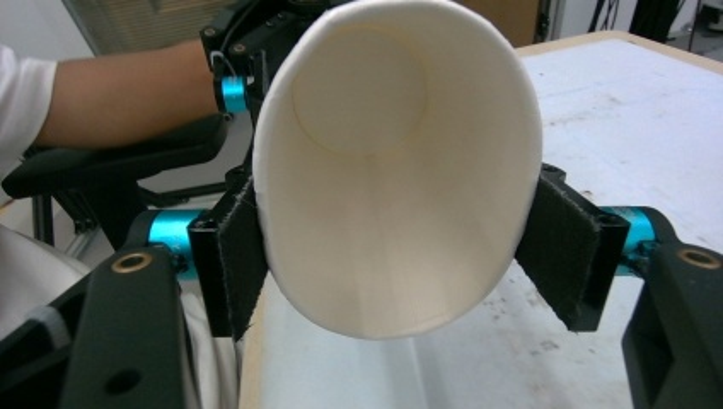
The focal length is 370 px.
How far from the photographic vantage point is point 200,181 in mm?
1710

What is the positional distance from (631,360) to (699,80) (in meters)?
0.49

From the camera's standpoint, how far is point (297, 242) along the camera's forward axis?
102mm

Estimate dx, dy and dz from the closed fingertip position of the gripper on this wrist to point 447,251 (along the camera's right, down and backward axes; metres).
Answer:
(0.018, 0.006, -0.003)

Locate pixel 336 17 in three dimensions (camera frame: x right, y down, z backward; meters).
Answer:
(-0.005, -0.037, -0.074)

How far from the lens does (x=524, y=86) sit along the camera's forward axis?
0.08m

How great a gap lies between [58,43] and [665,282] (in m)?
2.59

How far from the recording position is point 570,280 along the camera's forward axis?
8.3 centimetres

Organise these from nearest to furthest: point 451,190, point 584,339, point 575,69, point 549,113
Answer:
point 451,190 < point 584,339 < point 549,113 < point 575,69

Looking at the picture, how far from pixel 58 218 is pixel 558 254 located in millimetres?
1637

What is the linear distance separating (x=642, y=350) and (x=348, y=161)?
0.12 metres

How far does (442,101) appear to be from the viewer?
0.13 m

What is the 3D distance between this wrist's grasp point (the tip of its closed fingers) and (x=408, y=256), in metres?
0.01

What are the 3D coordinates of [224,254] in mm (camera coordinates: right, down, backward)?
(-28, 10, -76)

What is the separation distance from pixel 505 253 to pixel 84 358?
0.301 feet

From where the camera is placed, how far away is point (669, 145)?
323 mm

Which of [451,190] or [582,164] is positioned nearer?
[451,190]

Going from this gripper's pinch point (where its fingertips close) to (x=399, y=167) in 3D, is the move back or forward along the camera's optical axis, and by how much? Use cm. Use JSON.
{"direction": "forward", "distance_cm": 4.1}

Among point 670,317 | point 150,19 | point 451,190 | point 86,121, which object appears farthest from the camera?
point 150,19

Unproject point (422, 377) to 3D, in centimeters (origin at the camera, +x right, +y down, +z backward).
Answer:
(3.3, 9.3, -20.0)

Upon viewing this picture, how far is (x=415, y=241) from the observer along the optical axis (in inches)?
4.92

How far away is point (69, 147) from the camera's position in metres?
0.36

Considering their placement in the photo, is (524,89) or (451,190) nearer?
(524,89)

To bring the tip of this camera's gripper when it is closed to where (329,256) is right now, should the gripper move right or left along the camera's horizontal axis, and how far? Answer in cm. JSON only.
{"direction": "left", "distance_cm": 1.8}

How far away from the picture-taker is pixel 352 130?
15.6cm

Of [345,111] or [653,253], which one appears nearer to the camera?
[653,253]

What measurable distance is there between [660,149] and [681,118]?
0.07 meters
